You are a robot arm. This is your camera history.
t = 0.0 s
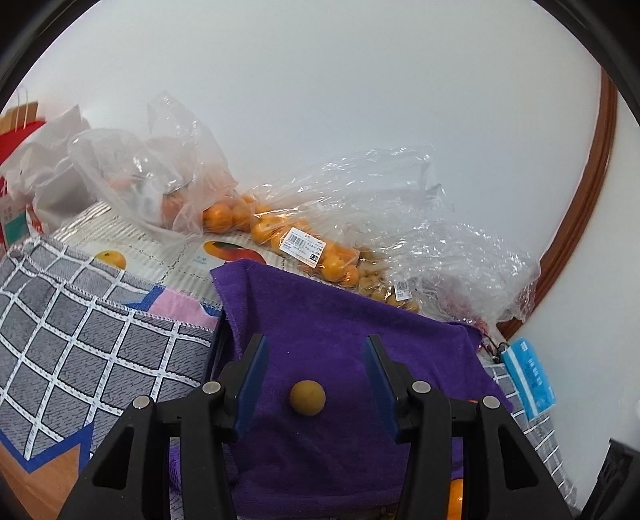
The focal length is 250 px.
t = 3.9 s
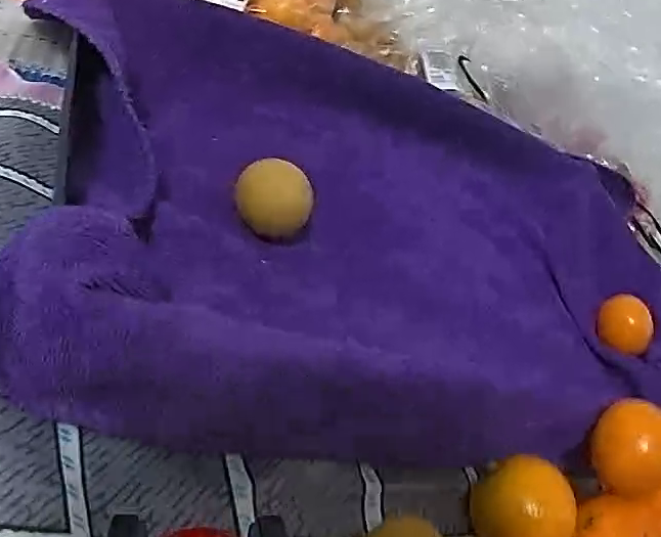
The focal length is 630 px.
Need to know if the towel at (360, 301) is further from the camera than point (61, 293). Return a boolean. True
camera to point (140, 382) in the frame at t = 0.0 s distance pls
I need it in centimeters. About 12.6 cm.
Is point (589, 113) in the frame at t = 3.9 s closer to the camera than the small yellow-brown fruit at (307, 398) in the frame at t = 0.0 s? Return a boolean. False
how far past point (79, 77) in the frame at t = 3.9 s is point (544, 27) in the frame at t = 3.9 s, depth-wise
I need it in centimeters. About 20.3 cm.
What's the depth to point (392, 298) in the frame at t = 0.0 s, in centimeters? About 33.7 cm.
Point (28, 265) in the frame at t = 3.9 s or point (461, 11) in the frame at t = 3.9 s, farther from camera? Point (461, 11) in the frame at t = 3.9 s.
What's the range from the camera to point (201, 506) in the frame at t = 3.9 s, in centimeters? About 13.6 cm.
